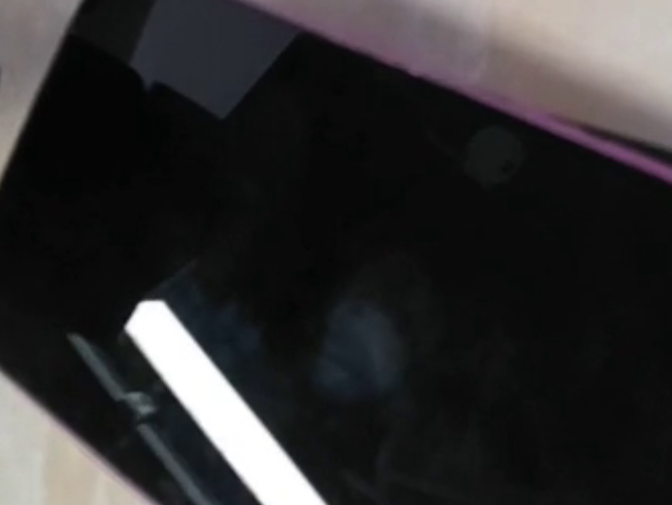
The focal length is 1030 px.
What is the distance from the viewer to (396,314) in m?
0.13

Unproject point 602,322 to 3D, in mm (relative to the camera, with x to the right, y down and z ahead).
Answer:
(31, 8, 116)

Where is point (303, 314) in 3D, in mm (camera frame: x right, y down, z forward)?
(-4, 8, 137)

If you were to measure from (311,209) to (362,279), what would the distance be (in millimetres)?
13

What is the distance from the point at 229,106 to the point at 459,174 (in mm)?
39

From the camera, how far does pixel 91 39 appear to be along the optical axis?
0.17 meters

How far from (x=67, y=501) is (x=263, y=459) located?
0.07 m

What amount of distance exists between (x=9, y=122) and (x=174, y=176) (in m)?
0.09

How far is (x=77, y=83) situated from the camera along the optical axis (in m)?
0.16

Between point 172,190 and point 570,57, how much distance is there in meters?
0.06

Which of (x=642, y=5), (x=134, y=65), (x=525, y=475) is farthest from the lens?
(x=134, y=65)

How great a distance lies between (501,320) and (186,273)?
49mm

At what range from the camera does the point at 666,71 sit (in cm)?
13.4

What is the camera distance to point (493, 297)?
0.404 ft

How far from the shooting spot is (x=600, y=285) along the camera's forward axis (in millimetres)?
117

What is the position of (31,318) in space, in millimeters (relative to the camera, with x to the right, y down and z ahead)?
(-48, 10, 160)

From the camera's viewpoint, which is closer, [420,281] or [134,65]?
[420,281]

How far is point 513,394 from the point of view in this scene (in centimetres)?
12.0

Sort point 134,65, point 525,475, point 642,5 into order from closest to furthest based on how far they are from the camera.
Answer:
point 525,475
point 642,5
point 134,65

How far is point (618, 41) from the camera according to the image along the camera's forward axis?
0.457 feet

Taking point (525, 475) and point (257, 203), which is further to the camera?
point (257, 203)

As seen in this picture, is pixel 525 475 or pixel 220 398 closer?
pixel 525 475

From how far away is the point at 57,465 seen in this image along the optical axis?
0.19 metres
